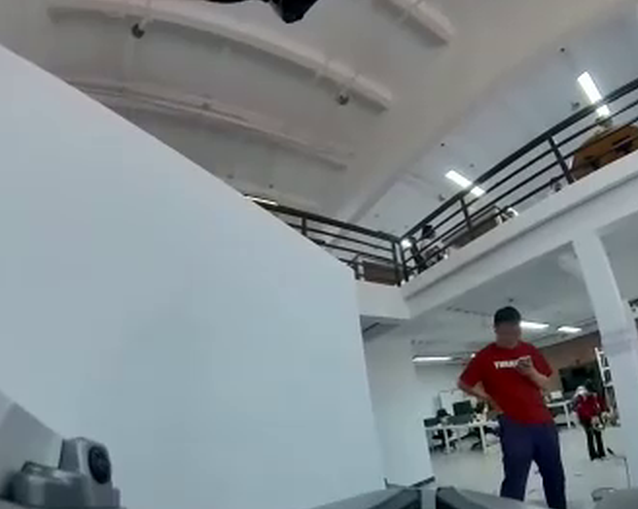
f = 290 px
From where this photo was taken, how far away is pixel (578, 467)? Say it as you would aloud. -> Seven feet
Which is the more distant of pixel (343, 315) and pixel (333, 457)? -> Pixel (343, 315)
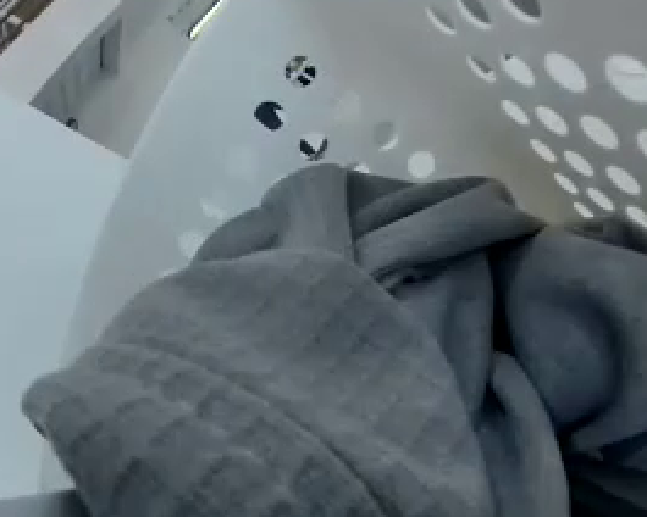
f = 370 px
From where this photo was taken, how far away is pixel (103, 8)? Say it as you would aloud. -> Nine feet
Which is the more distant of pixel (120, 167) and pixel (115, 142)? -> Pixel (115, 142)
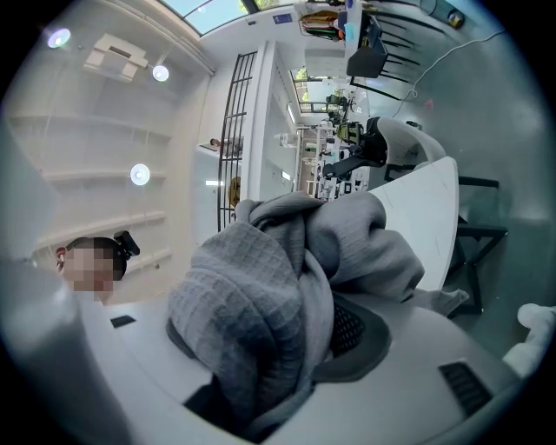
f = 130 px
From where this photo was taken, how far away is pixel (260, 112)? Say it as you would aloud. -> Nine feet
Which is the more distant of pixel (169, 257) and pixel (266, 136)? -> Pixel (169, 257)
